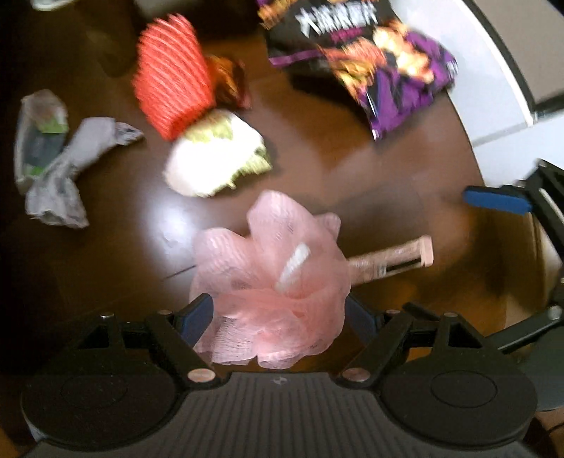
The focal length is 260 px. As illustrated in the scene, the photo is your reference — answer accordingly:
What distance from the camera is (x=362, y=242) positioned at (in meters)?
0.230

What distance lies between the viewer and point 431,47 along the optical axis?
0.181 m

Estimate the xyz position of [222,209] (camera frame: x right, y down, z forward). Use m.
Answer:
(-0.048, -0.020, 0.218)

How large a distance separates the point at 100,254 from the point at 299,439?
24.3cm

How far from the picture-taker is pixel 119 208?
20.9 centimetres

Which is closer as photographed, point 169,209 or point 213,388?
point 213,388

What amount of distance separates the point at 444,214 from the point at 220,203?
22.4 centimetres

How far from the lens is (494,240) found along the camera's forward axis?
0.826 feet

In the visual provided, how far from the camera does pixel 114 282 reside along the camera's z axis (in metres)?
0.211

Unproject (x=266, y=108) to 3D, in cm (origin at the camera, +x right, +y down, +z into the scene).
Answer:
(-1.2, -11.1, 21.8)

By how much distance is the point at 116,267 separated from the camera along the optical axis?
211 millimetres

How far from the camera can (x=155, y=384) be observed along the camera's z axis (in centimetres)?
5.1

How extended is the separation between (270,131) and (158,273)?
0.526ft

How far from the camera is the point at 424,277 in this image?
0.239m

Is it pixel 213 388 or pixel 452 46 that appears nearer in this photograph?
pixel 213 388

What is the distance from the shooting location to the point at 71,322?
202mm

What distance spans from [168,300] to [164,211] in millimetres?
79

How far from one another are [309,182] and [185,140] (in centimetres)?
11.0

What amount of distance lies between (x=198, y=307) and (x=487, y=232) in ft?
1.065

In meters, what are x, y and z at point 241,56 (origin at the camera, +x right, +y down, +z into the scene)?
(-0.037, -0.173, 0.215)
